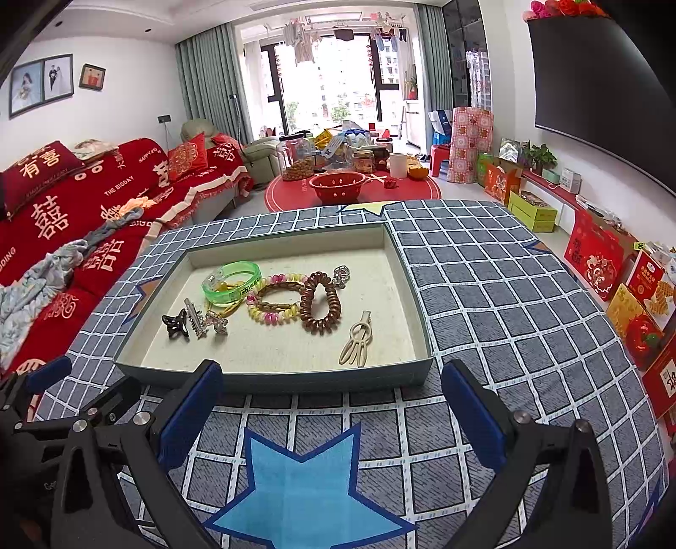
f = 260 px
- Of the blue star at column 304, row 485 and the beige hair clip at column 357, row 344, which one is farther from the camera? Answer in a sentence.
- Measured from the camera, the farther of the beige hair clip at column 357, row 344 and the blue star at column 304, row 485 is the beige hair clip.
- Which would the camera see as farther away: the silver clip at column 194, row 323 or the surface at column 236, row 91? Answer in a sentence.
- Of the silver clip at column 194, row 323 and the surface at column 236, row 91, the more remote from the camera is the surface at column 236, row 91.
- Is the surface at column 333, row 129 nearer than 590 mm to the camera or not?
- no
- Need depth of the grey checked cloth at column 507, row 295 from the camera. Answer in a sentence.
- Judging by eye, the grey checked cloth at column 507, row 295 is 241 mm from the camera.
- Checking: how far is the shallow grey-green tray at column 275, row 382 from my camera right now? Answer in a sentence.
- Along the camera's viewing axis, the shallow grey-green tray at column 275, row 382 is 174 mm out.
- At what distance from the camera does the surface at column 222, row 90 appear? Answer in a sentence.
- In this image, the depth of the surface at column 222, row 90 is roughly 2347 mm.
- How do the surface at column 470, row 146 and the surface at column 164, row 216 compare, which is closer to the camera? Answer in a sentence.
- Of the surface at column 470, row 146 and the surface at column 164, row 216, the lower depth value goes to the surface at column 164, row 216.
